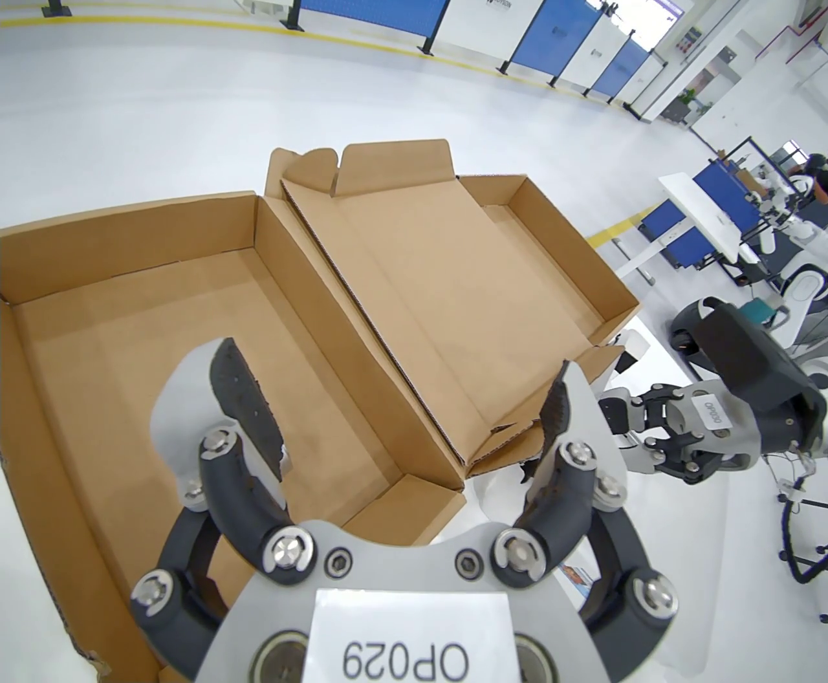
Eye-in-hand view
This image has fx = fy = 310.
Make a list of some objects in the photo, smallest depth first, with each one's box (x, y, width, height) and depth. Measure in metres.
1. open cardboard box: [0, 150, 634, 532], 0.239 m
2. open cardboard box: [266, 140, 372, 333], 0.363 m
3. white table: [615, 173, 126, 105], 1.659 m
4. blue partition panel: [642, 161, 118, 106], 2.280 m
5. blue partition panel: [301, 0, 144, 37], 2.551 m
6. white partition panel: [436, 0, 106, 60], 3.010 m
7. blue partition panel: [512, 0, 88, 76], 3.388 m
8. white partition panel: [560, 15, 67, 72], 4.003 m
9. blue partition panel: [592, 39, 57, 59], 4.433 m
10. white partition panel: [616, 55, 47, 48], 4.870 m

